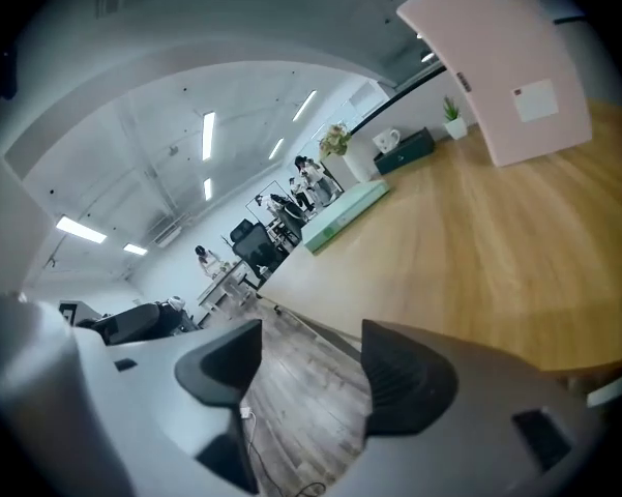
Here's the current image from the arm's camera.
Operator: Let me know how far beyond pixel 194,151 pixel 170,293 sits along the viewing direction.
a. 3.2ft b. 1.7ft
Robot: a
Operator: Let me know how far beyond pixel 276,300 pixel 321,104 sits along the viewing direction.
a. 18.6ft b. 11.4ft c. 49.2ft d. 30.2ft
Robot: b
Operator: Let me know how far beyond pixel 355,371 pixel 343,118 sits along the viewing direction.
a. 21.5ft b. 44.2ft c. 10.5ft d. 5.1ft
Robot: c
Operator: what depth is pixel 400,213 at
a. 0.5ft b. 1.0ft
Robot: b
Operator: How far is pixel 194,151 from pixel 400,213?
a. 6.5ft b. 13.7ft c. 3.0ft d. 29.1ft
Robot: b
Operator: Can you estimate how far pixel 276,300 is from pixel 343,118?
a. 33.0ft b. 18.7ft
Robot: b
